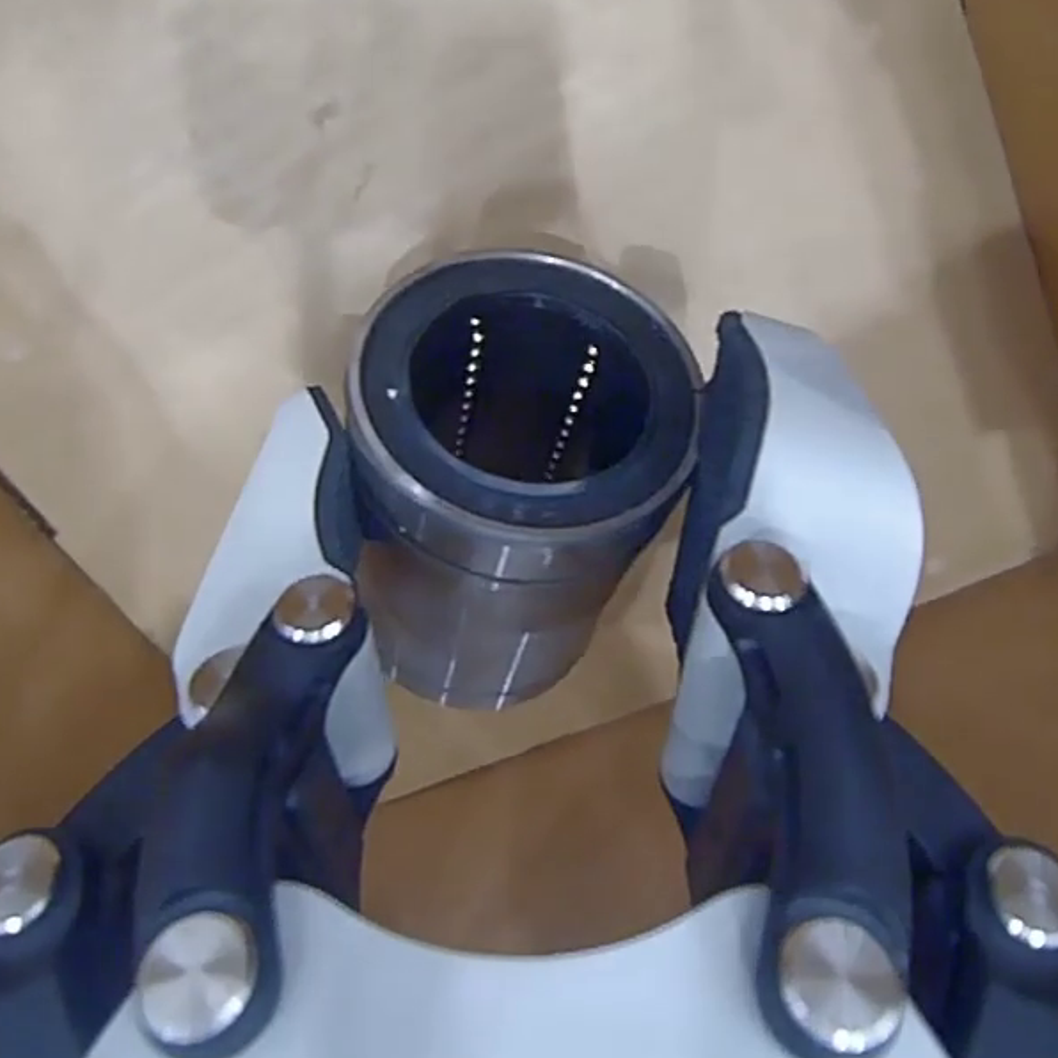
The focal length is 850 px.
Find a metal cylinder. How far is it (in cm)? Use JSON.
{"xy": [524, 400], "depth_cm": 13.0}
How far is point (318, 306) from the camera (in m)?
0.17
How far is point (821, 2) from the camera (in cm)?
14.6
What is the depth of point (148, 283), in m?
0.17
